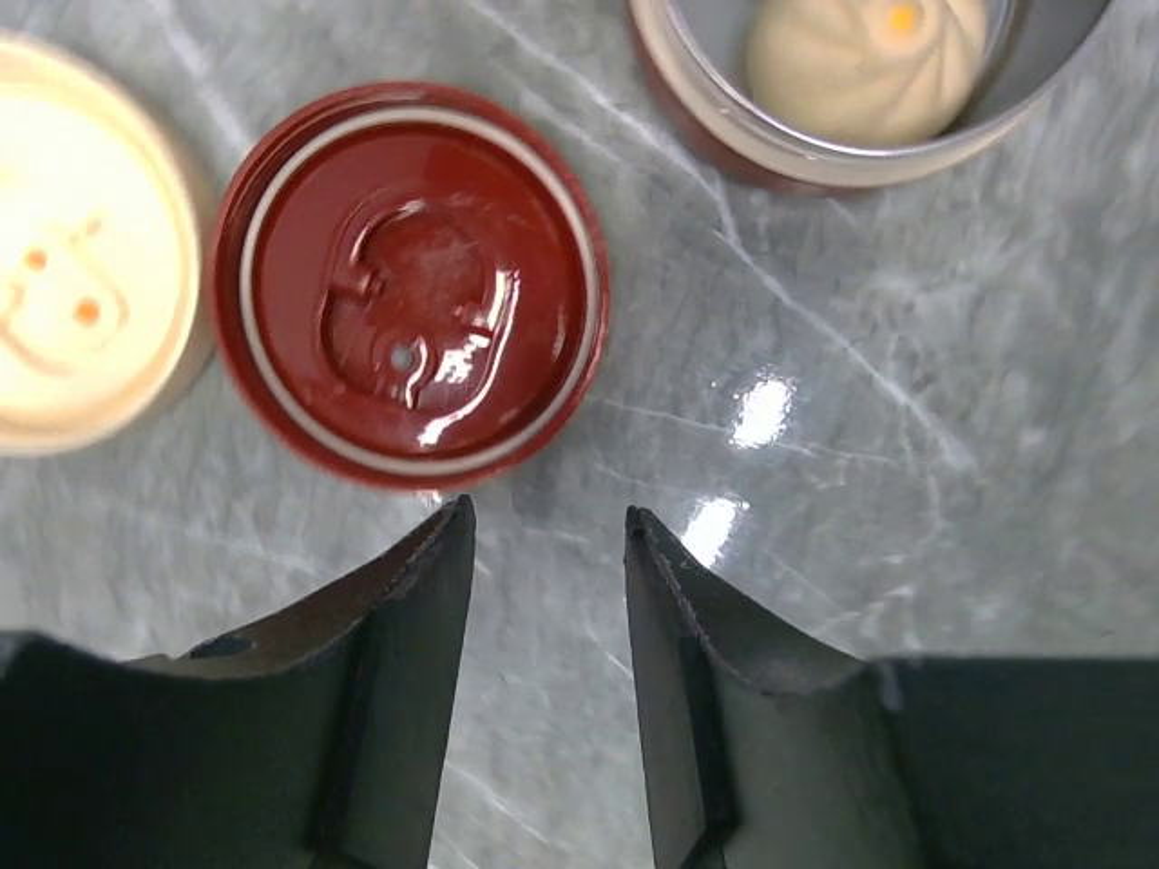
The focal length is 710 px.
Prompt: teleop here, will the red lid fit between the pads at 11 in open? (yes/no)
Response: yes

